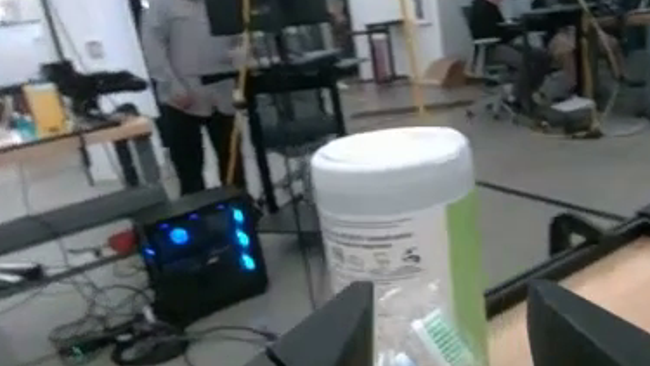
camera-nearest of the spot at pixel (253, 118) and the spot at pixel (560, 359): The spot at pixel (560, 359).
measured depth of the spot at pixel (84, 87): 2.58 meters.
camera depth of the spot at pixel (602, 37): 4.23 meters.
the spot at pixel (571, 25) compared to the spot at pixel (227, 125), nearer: The spot at pixel (227, 125).
